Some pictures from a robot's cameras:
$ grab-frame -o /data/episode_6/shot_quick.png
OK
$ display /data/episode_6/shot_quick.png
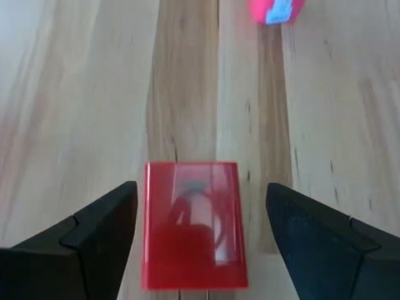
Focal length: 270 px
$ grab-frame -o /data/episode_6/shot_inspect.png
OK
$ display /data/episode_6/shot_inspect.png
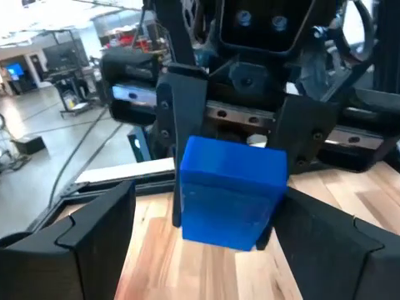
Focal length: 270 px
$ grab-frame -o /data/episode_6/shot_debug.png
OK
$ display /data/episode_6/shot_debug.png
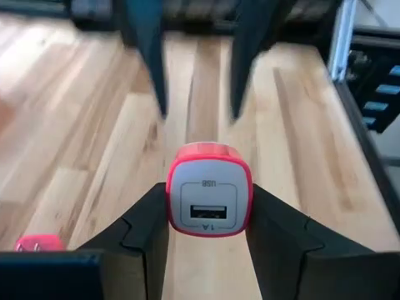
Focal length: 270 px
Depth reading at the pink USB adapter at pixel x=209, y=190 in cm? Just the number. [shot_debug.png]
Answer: 9.1
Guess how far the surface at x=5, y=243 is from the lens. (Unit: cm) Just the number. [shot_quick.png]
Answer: 13.2
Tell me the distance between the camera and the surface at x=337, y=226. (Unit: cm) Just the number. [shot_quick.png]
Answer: 7.2
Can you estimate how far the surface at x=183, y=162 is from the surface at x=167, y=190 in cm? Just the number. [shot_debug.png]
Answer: 1.1
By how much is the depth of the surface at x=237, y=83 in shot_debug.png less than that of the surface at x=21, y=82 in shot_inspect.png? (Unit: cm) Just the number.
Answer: 398.4
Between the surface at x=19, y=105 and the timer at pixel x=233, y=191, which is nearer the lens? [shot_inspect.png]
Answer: timer at pixel x=233, y=191
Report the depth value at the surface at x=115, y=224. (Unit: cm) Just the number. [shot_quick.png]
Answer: 7.8
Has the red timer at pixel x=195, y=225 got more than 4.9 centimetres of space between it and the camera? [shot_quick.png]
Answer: yes
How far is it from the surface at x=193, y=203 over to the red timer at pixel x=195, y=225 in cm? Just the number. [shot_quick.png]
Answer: 1.0
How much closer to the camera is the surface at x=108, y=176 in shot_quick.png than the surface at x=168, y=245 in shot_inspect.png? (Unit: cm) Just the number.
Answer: 32.1
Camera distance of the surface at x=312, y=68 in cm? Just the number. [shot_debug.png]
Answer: 48.6
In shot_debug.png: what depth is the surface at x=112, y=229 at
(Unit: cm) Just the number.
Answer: 6.6
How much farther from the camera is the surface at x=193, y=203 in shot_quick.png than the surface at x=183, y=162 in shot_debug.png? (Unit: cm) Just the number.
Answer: 3.2
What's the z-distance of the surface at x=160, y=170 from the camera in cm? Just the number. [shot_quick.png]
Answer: 12.7
